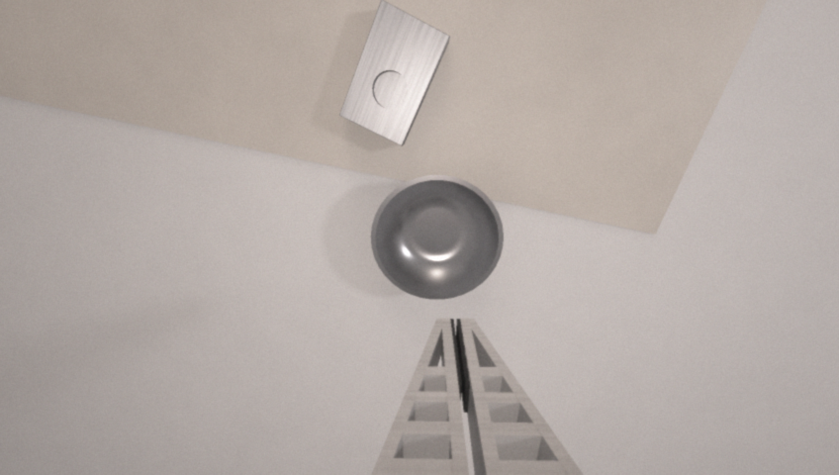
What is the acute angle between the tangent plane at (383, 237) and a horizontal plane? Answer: About 63 deg
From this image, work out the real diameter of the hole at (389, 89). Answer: About 0.021m
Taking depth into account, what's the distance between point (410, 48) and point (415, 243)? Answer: About 0.120m
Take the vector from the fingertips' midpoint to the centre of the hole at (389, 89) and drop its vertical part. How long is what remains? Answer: About 0.100m
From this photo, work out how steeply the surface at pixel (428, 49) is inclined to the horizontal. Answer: About 0 deg
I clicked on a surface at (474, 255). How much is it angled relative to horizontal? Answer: About 50 deg
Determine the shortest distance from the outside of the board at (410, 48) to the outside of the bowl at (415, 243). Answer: About 0.022m
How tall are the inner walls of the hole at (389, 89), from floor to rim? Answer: About 0.006m
